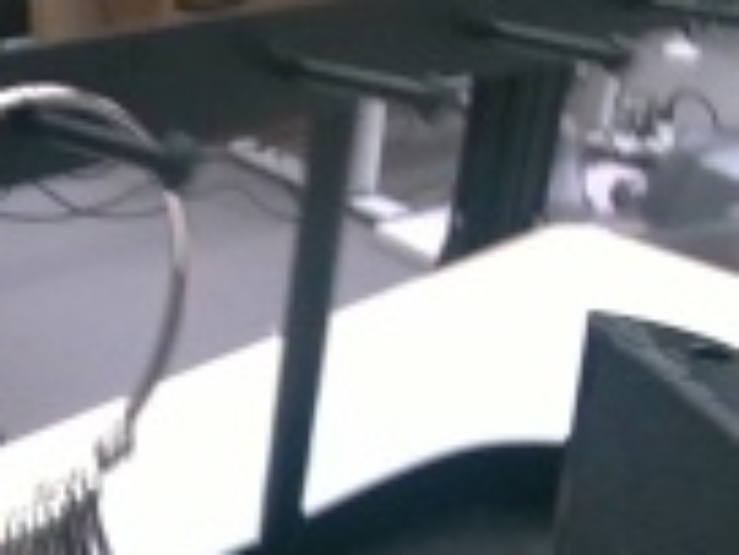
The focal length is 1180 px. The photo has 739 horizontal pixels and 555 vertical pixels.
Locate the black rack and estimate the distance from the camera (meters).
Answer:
[383,46], 0.274 meters

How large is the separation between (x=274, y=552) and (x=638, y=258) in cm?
40.7

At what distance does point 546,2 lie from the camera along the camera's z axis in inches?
12.49

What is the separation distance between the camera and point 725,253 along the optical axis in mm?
1904

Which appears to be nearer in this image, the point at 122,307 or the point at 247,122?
the point at 247,122

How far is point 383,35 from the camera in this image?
274 millimetres

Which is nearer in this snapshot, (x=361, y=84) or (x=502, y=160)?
(x=361, y=84)

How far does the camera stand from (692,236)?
193.3 centimetres

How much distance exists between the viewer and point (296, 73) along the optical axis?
0.815ft

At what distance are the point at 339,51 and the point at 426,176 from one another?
2331 millimetres

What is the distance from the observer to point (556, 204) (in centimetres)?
232.6

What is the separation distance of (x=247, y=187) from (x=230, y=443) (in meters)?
2.063

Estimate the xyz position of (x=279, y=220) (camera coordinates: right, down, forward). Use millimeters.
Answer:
(-185, -111, 2355)

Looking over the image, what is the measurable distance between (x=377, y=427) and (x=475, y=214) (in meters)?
0.992

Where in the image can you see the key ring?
[19,318]

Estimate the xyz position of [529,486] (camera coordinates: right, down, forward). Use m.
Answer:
(0.053, 0.073, 0.423)

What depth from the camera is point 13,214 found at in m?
2.266

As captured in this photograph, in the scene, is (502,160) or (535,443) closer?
(535,443)

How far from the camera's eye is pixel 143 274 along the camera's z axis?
207.2cm
